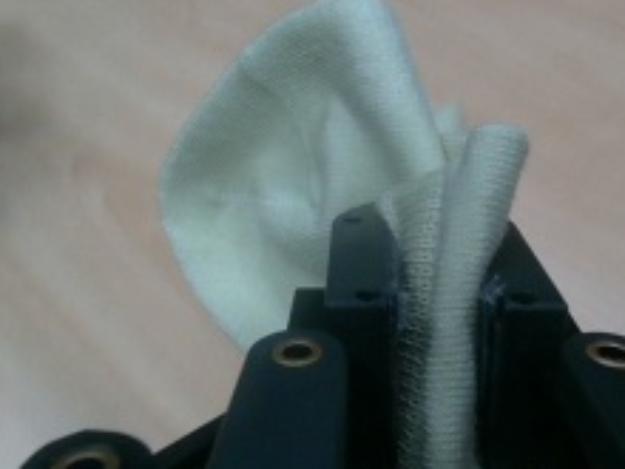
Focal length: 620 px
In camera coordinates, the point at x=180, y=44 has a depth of 14.7 inches.
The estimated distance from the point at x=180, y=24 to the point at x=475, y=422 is 14.2 inches.
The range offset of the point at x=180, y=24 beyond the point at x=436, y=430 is 12.2 inches.
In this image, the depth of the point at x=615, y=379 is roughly 2.5 inches.
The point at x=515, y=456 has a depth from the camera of 3.0 inches.
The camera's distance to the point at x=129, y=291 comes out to 10.5 inches.
